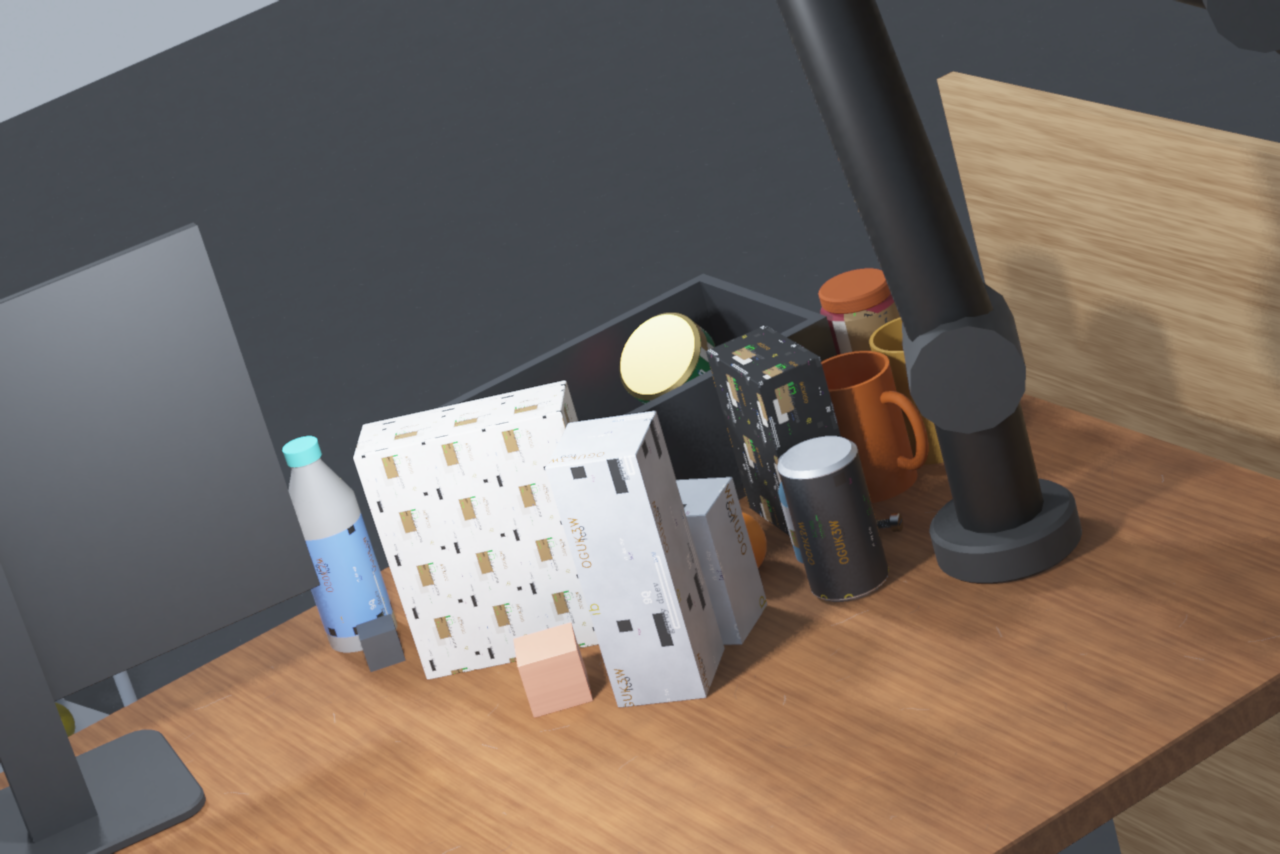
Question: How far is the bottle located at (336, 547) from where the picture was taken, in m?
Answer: Around 2.80 metres.

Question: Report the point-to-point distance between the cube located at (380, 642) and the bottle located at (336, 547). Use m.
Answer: Around 0.09 metres.

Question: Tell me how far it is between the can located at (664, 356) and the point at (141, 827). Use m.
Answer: Around 0.64 metres.

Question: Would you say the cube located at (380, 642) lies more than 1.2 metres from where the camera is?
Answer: Yes.

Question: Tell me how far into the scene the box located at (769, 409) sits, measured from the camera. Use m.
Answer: Around 2.76 metres.

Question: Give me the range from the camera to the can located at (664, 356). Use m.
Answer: Around 2.93 metres.

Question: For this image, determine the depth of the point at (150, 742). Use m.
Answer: Around 2.77 metres.

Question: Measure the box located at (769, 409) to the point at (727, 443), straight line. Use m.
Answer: Around 0.15 metres.

